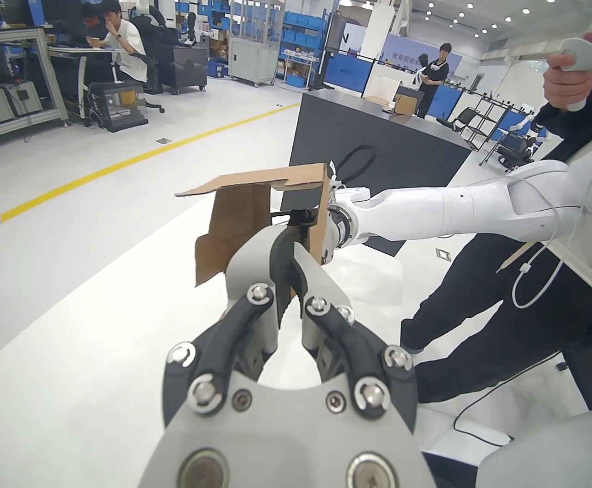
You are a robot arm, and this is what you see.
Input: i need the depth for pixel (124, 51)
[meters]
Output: 2.11 m
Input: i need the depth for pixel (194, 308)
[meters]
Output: 0.41 m
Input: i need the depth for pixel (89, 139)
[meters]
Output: 2.01 m
